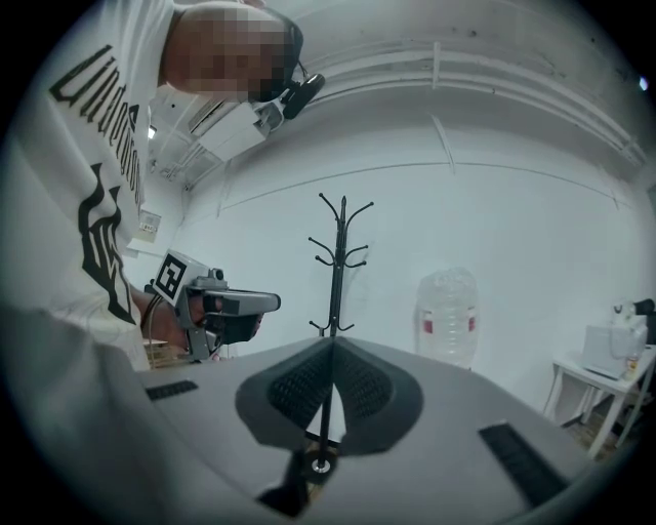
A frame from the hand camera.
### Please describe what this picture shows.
A fisheye view past dark gripper jaws shows a black coat stand before a white wall, with a person in a white shirt holding a hand-held device on the left and a white table on the right.

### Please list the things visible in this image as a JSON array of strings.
["person in a white shirt with dark lettering", "hand-held device with a black-and-white square marker", "black coat stand", "clear plastic bag with red markings", "white table", "white wall", "gripper jaws"]

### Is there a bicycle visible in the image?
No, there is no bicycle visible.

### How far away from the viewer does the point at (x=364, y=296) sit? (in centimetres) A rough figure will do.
About 92 cm.

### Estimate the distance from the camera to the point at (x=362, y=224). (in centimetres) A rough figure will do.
The depth is 102 cm.

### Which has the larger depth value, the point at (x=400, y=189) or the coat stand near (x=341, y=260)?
I'd go with the point at (x=400, y=189).

